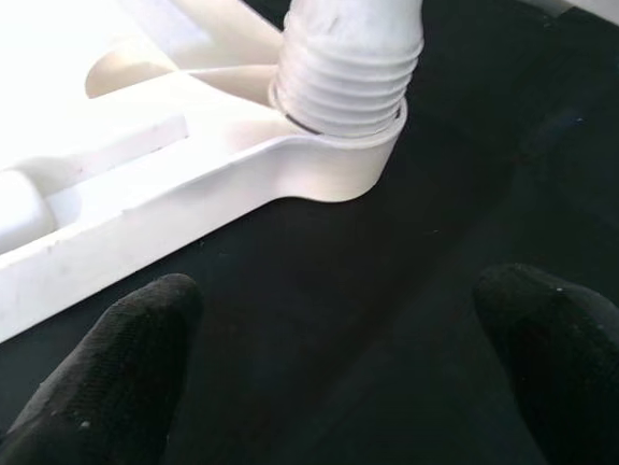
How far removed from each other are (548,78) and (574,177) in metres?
0.093

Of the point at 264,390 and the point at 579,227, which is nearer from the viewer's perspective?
the point at 264,390

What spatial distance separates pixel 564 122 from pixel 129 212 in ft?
0.849

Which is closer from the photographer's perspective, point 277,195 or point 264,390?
point 264,390

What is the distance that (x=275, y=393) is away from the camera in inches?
6.45

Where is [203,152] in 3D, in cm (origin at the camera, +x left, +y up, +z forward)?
(5.0, 3.8, 21.2)

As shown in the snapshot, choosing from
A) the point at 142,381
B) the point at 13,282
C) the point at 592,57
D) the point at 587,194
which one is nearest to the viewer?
the point at 142,381

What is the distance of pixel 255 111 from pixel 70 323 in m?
0.114

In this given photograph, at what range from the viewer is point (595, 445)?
0.065 meters

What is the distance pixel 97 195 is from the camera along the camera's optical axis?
7.61 inches

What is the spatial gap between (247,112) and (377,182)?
74 millimetres

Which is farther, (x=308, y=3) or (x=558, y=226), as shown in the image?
(x=558, y=226)

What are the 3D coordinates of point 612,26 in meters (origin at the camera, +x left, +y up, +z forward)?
(-0.242, 0.165, 0.358)

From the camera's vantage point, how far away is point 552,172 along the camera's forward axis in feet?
0.812

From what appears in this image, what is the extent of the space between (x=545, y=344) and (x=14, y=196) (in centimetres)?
16.6

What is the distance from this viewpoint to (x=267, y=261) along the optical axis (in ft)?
0.630

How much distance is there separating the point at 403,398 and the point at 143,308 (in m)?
0.118

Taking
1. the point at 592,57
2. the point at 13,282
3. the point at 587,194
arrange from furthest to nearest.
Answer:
the point at 592,57 > the point at 587,194 > the point at 13,282

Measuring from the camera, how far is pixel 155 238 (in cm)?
17.5

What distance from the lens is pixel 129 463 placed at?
0.064 metres

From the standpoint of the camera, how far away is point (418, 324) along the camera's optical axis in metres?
0.183

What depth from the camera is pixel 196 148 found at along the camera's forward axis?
0.697ft

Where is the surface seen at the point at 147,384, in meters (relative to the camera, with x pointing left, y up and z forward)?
(0.026, -0.025, 0.072)
